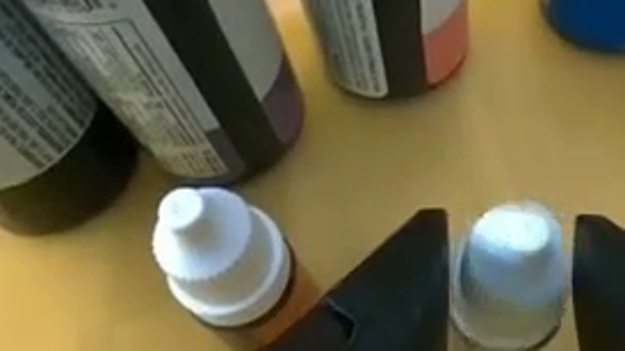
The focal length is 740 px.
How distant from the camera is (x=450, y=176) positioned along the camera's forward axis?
5.94 inches

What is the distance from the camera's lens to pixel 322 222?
0.500ft

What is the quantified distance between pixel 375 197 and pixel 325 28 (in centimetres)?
3.6

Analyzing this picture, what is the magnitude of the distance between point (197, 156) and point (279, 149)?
1.7cm

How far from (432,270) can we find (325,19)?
71 millimetres

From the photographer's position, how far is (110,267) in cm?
15.8

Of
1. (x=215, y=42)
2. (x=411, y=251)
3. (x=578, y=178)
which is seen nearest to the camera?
(x=411, y=251)

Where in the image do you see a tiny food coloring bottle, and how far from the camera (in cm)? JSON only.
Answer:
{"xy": [512, 288], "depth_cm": 9.5}

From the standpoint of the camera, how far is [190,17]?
0.379 feet

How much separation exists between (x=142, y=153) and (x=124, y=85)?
0.140ft

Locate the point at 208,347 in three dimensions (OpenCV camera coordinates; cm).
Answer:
(-1.8, 3.2, 14.6)

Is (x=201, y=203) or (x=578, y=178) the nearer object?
(x=201, y=203)

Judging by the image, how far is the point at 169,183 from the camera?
0.537ft

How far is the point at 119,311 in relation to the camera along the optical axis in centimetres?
15.3

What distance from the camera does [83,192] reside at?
15.6cm

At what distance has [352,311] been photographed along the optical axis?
7.5 cm

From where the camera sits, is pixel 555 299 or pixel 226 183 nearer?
pixel 555 299

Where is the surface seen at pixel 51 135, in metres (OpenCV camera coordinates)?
(-0.044, -0.007, 0.140)
